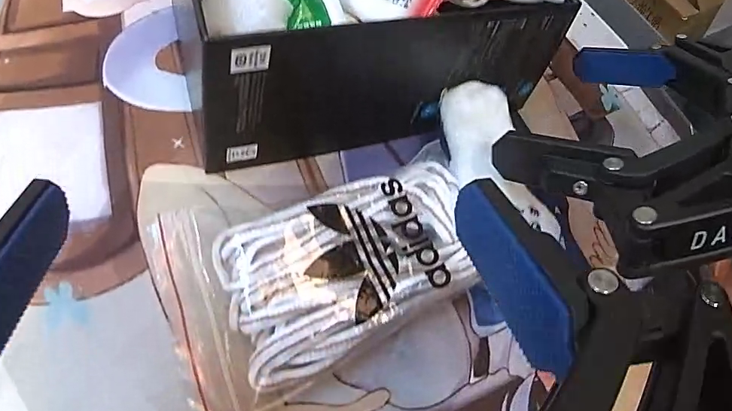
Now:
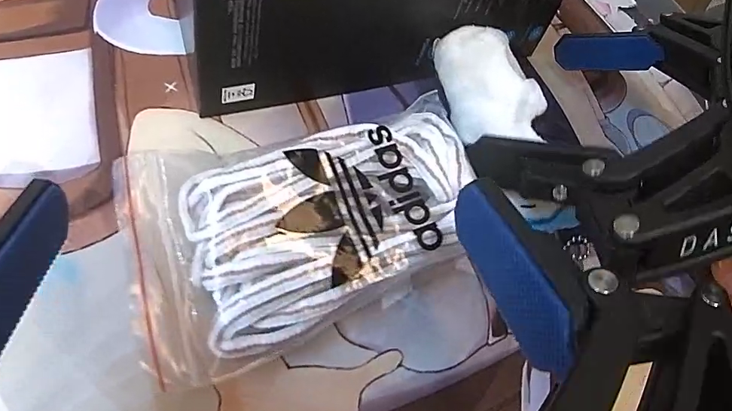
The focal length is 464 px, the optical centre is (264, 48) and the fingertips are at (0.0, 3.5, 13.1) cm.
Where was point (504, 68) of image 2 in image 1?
[500, 119]
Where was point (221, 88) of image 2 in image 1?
[226, 148]
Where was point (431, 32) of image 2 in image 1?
[426, 94]
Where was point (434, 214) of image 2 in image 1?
[442, 256]
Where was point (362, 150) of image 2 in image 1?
[376, 202]
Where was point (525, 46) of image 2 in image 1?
[516, 100]
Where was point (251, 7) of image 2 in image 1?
[256, 81]
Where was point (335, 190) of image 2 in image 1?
[355, 239]
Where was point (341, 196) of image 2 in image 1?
[360, 244]
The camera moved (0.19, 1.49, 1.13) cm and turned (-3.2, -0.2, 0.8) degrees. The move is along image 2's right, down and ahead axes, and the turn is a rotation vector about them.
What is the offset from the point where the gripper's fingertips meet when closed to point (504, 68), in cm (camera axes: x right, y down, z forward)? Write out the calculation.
Same point in image 1: (500, 119)
Lens distortion: too large to triangulate
Estimated depth ≈ 16.6 cm
Right of the camera ≈ 9.5 cm
Down from the camera ≈ 0.8 cm
From the fingertips = (right, down, depth) - fingertips = (9.5, 0.8, 16.6) - (0.0, 3.5, 13.1) = (9.5, -2.7, 3.5) cm
Between the fingers? no
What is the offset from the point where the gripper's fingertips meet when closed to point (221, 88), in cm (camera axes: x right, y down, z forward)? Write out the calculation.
Same point in image 1: (226, 148)
Lens distortion: small
Without the rotation = (226, 148) rotated by (3.2, 0.2, -0.8) degrees = (229, 122)
Parallax in y = 122 - 88 = 34 px
Pixels from centre = 122 - 48 = 74 px
Depth = (focal length * move down - pixels from centre * move ahead) / parallax = (464 * 1.49 - 74 * 1.13) / 34 = (691.36 - 83.62) / 34 = 607.74 / 34 = 17.9 cm
Right of the camera = (x - centre x) * depth / focal length = (221 - 264) * 17.9 / 464 = -1.7 cm
Down from the camera = (y - centre y) * depth / focal length = (88 - 48) * 17.9 / 464 = 1.5 cm
From the fingertips = (right, down, depth) - fingertips = (-1.7, 1.5, 17.9) - (0.0, 3.5, 13.1) = (-1.7, -2.0, 4.8) cm
Between the fingers? no
